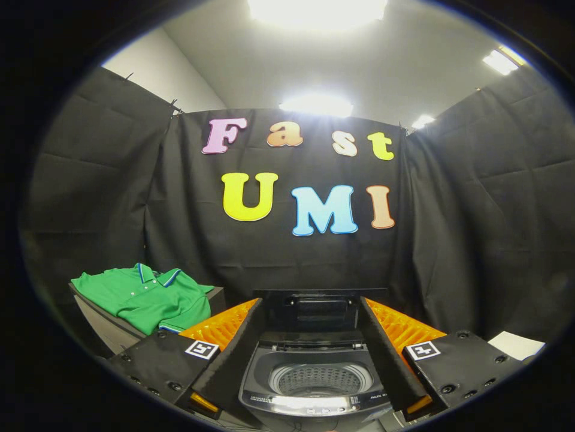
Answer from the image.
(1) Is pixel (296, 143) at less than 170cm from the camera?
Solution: Yep.
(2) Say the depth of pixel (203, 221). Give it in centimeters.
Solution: 103.6cm.
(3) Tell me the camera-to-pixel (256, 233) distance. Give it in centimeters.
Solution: 105.6cm.
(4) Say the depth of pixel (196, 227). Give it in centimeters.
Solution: 103.2cm.
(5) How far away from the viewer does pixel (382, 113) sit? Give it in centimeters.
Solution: 239.1cm.
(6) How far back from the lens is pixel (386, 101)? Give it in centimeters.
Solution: 208.5cm.
